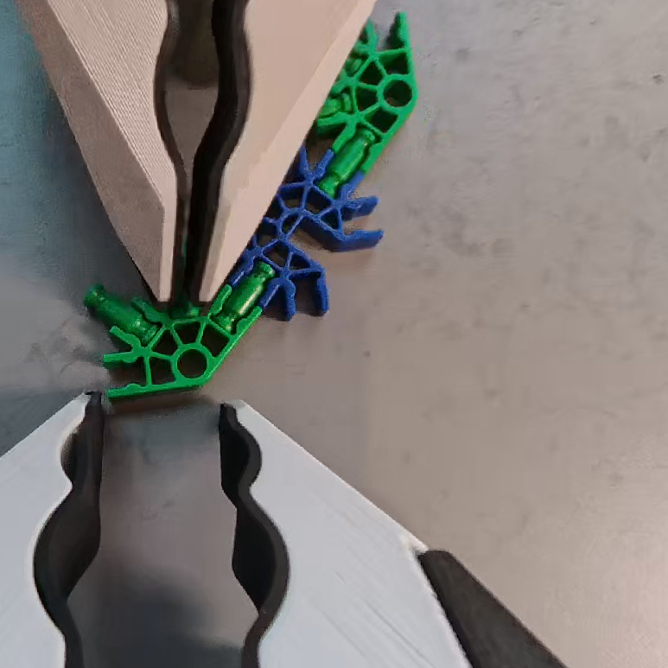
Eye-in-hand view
Does the green connector at (x=177, y=353) sit beyond the 100 millimetres mark from the camera? (Y/N)
Y

Does the blue snowflake connector at (x=312, y=225) sit beyond the 300 millimetres mark from the camera? (Y/N)
N

Does pixel (x=241, y=121) sit beyond the 90 millimetres mark from the camera? (Y/N)
Y

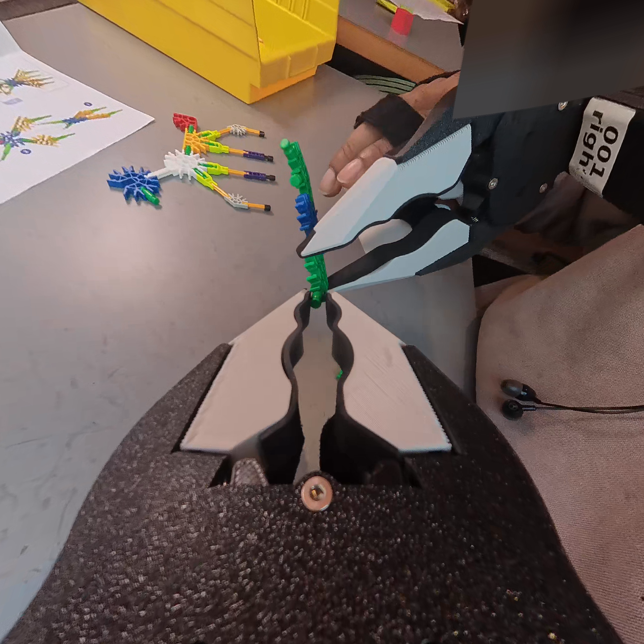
Does the yellow plastic parts bin at (x=244, y=45) sit beyond the 500 millimetres mark from the camera? (Y/N)
N

Does the white printed instruction sheet at (x=52, y=122) sit beyond the 200 millimetres mark from the camera? (Y/N)
Y

Does pixel (x=53, y=334) sit beyond the 100 millimetres mark from the camera? (Y/N)
Y

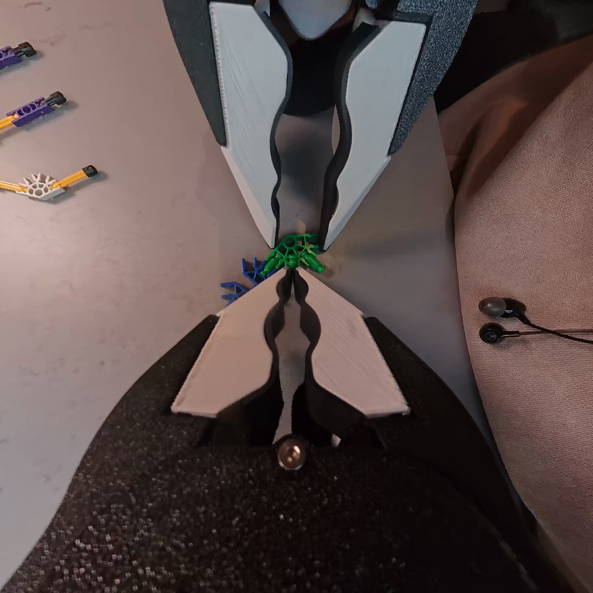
Does the green fan-shaped connector at (x=290, y=247) sit beyond the 300 millimetres mark from the camera? (Y/N)
N

Does pixel (x=131, y=510) sit beyond the 30 millimetres mark from the camera? (Y/N)
Y

Does pixel (x=7, y=417) sit beyond the 300 millimetres mark from the camera? (Y/N)
N

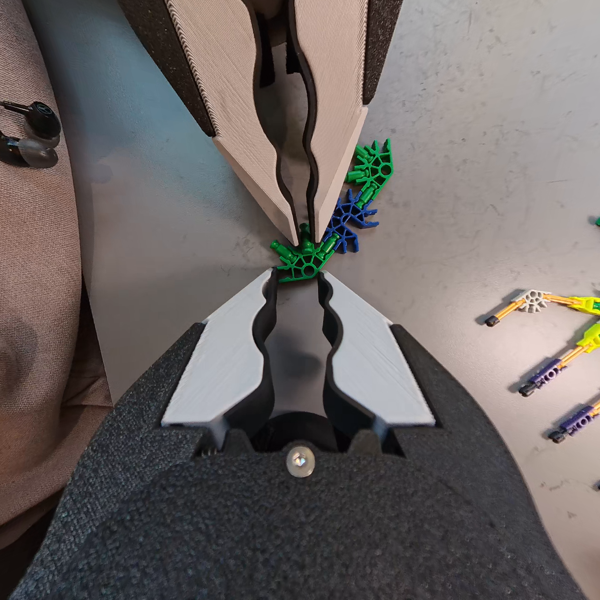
Does pixel (x=237, y=181) sit beyond the 210 millimetres mark from the camera? (Y/N)
N

Does the short green rod at (x=304, y=238) sit beyond the 80 millimetres mark from the camera? (Y/N)
Y

Does pixel (x=454, y=436) sit beyond the 110 millimetres mark from the camera? (Y/N)
N

